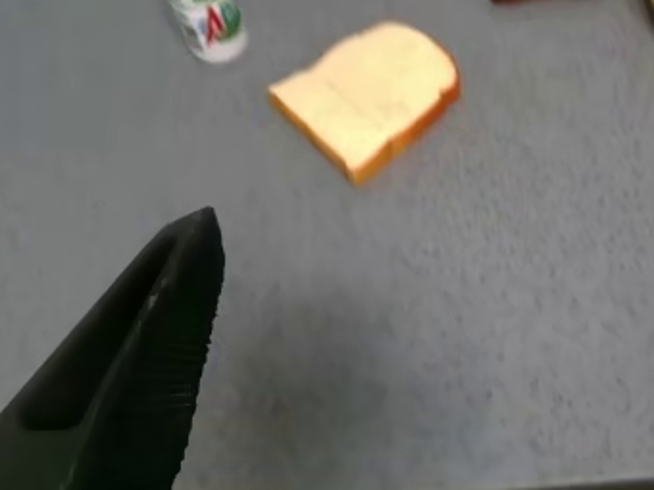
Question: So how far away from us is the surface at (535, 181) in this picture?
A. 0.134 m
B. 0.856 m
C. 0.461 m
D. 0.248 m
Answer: C

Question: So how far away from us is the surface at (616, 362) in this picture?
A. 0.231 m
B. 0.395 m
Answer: B

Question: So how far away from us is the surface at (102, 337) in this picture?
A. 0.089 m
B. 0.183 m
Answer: A

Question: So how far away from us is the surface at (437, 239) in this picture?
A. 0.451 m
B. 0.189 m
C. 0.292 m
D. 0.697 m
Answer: A

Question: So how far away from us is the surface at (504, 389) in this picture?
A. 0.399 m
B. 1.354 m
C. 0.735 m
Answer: A

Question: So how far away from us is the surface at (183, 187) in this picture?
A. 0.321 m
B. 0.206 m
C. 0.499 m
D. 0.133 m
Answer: C

